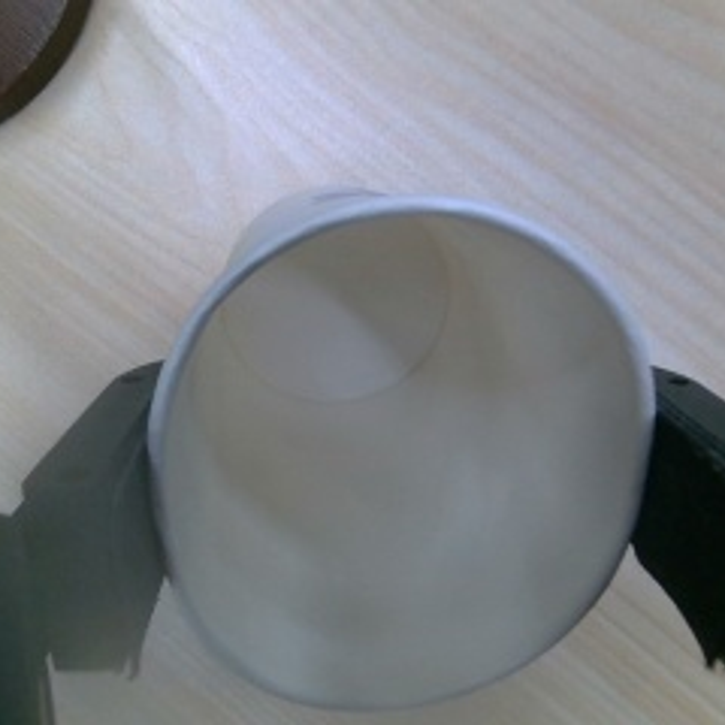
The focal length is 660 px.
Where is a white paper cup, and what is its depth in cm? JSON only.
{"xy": [403, 406], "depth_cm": 15.3}
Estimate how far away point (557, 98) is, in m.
0.166
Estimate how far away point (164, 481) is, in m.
0.077
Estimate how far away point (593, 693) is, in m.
0.172
